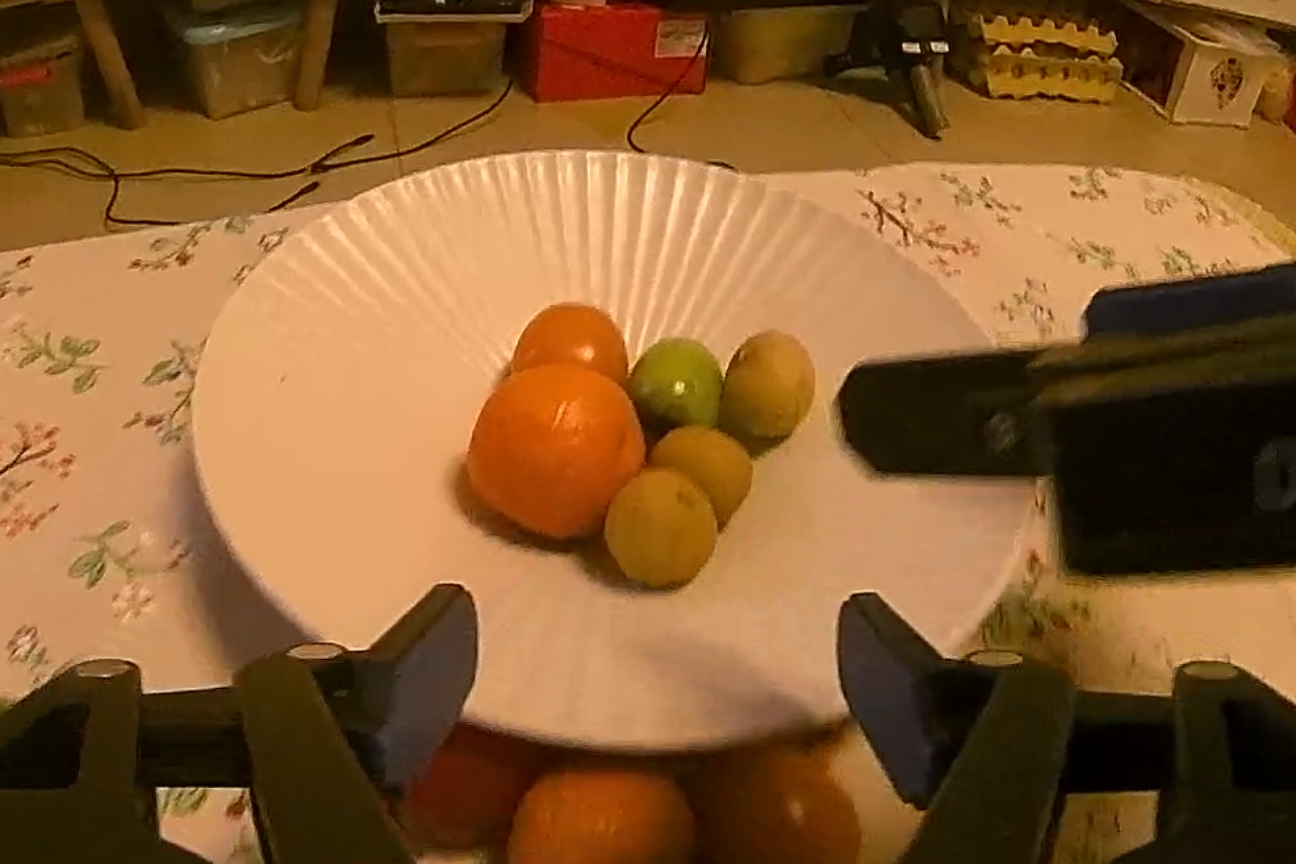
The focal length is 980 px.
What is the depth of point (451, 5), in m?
1.06
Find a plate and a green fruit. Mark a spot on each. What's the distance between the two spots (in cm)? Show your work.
Plate: at (354, 360), depth: about 25.6 cm
Green fruit: at (660, 521), depth: about 21.8 cm
Difference across the image: about 9.0 cm
Depth difference = 25.6 - 21.8 = 3.8 cm
Total distance = sqrt(difference across the image^2 + depth difference^2) = sqrt(9.0^2 + 3.8^2) = 9.8 cm
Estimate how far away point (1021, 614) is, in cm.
24.3
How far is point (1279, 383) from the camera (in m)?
0.08
